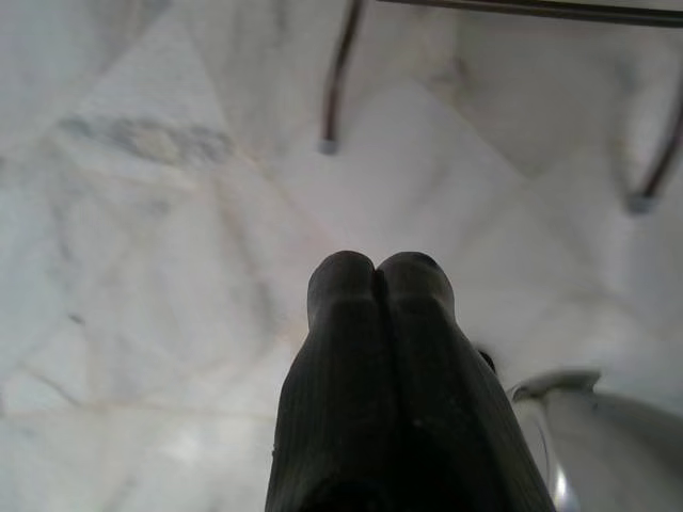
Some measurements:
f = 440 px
What's farther from the viewpoint: point [165, 442] or point [18, 253]?
=> point [18, 253]
How far apart, point to point, are point [240, 442] and point [18, 253] (cm)?
=> 58 centimetres
Can you measure point [141, 95] to point [67, 115] (cm)?
=> 17 centimetres
Distance of point [391, 221] relative to point [228, 123] (cm)?
=> 33 centimetres
How far back from the lens is point [228, 123] (cm)?
=> 74 centimetres
Tell me the distance from the viewpoint to point [240, 442]. (in cm)
=> 67 centimetres
Depth estimate for point [391, 221], please. (in cm)
=> 66 centimetres
Could you estimate how far point [141, 95] is from the camera (cm)?
=> 80 centimetres
